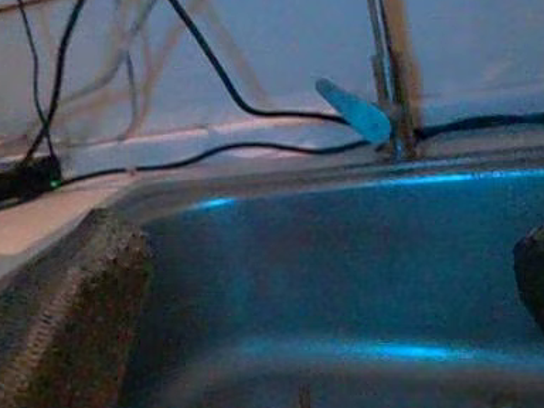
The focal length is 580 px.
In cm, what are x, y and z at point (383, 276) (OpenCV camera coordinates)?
(9.4, 6.2, 48.0)

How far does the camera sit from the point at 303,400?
0.49m

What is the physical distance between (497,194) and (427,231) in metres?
0.06

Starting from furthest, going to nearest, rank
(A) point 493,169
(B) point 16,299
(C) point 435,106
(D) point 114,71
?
1. (D) point 114,71
2. (C) point 435,106
3. (A) point 493,169
4. (B) point 16,299

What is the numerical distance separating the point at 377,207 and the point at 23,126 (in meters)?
0.44

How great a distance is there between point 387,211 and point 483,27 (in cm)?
17.9

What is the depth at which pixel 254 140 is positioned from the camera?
58.1 centimetres

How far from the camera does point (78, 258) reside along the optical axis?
3.20 inches

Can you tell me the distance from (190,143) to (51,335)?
0.55 metres

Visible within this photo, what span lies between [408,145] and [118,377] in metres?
0.43

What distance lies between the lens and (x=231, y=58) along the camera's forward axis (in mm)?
554

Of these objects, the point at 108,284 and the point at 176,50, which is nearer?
the point at 108,284

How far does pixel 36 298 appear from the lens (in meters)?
0.07

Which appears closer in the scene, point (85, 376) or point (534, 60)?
point (85, 376)

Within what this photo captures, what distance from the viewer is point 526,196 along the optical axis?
0.41 metres

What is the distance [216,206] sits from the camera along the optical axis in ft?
1.68

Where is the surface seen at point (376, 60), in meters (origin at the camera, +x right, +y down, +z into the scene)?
(0.086, -0.119, 0.463)

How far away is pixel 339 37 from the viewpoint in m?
0.51

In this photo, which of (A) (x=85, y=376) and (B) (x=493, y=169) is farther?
(B) (x=493, y=169)

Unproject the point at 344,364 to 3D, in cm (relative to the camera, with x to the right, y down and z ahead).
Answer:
(6.5, 14.3, 50.6)

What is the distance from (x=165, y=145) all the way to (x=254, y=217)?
172mm

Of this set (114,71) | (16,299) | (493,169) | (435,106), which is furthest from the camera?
(114,71)

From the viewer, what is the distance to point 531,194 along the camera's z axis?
410 mm
